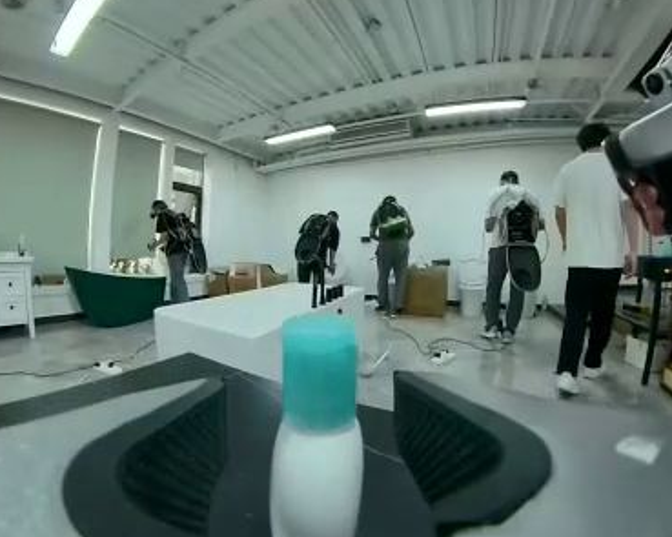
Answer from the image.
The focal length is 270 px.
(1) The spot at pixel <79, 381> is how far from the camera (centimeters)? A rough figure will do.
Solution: 134
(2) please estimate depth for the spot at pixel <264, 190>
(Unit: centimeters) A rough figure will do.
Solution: 560
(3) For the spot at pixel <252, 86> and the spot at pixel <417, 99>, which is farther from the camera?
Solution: spot at pixel <417, 99>
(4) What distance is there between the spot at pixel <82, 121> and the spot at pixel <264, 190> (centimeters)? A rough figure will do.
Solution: 366
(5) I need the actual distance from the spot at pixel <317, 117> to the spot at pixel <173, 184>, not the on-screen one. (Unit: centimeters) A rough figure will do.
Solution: 257
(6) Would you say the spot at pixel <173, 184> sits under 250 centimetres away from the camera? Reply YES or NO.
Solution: NO
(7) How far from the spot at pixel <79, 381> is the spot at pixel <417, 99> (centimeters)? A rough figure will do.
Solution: 471
